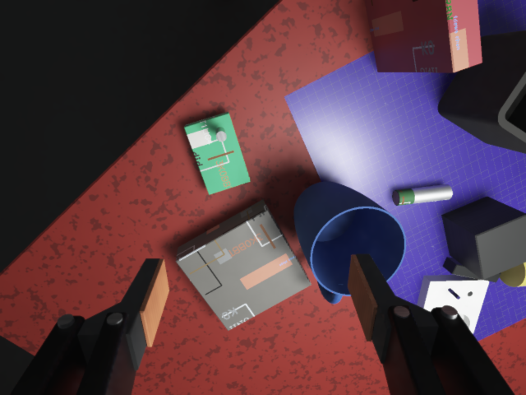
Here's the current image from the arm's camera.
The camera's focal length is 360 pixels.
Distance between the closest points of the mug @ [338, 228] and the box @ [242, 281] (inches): 0.3
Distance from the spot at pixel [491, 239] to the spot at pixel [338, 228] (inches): 6.5
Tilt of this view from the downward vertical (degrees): 21
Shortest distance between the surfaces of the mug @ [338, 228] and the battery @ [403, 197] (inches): 1.7
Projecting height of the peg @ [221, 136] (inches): 1.1
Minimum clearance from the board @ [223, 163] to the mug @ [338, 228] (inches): 2.3
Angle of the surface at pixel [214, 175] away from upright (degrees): 90
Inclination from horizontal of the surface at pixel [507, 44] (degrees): 90
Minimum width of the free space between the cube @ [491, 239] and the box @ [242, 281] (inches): 7.2
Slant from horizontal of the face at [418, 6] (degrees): 90
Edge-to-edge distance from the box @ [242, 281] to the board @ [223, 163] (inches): 1.2
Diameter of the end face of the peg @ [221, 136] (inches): 0.4
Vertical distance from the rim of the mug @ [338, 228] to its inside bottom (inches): 3.8
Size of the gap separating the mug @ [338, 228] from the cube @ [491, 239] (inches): 4.2
